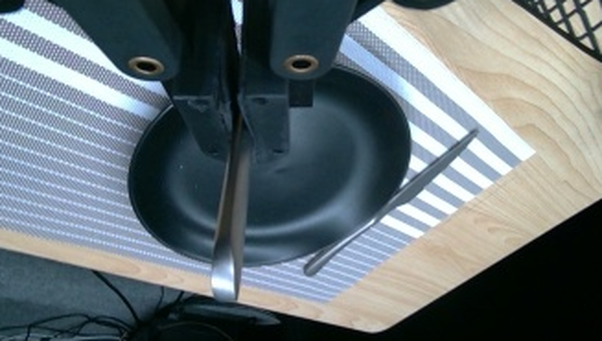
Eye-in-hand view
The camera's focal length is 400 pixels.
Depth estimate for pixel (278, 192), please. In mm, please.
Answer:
336 millimeters
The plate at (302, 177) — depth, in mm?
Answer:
330 millimeters
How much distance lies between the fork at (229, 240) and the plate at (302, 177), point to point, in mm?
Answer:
257 millimeters
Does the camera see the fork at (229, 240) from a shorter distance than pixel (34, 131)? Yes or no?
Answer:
yes
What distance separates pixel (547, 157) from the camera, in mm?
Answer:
410 millimeters
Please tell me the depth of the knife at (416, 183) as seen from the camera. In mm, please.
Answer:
381 millimeters
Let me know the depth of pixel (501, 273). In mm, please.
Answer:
1161 millimeters
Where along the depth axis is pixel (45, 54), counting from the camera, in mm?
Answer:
220 millimeters
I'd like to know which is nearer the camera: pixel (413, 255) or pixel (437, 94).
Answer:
pixel (437, 94)
